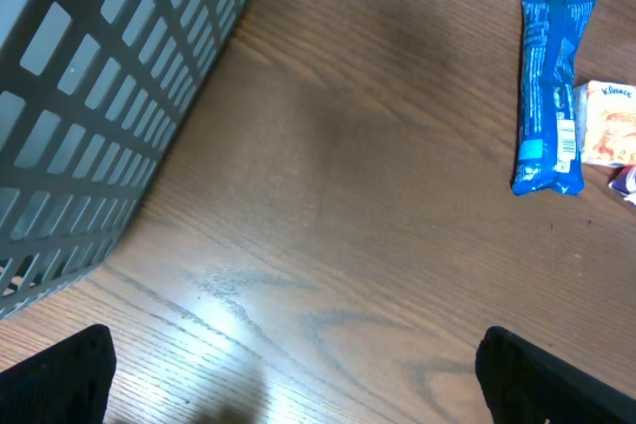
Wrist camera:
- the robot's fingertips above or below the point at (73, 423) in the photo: Above
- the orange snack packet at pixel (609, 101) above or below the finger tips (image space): Above
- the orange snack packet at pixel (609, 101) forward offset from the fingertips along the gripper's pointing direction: 11.5 inches
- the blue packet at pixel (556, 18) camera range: 14.1 inches
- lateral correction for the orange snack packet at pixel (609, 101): Right: 11.6 inches
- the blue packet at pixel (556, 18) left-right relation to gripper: Right
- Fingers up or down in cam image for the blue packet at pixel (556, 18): Up
